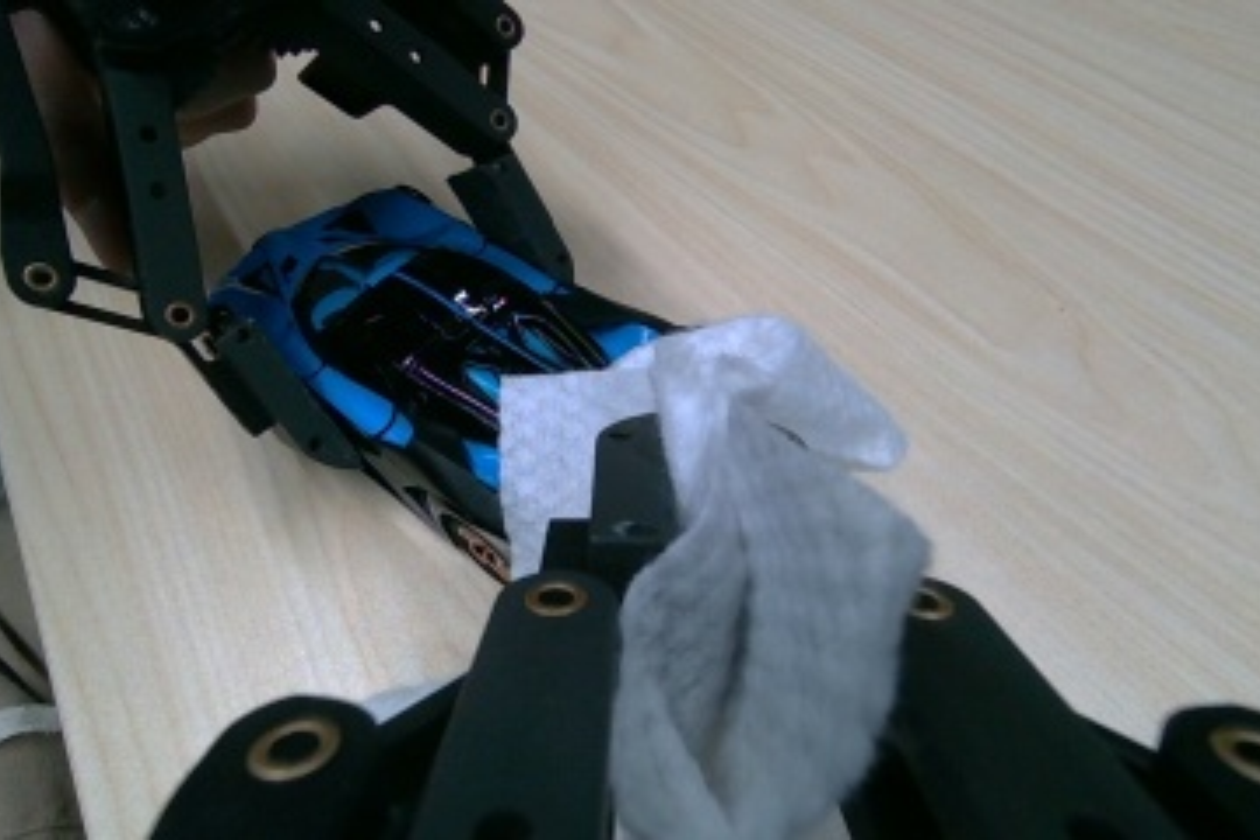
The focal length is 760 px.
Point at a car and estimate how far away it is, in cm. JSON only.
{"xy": [400, 309], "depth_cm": 17.5}
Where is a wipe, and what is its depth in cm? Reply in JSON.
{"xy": [761, 610], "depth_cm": 7.7}
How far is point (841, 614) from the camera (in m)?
0.07
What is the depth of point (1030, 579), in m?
0.16
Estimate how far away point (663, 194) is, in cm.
24.5
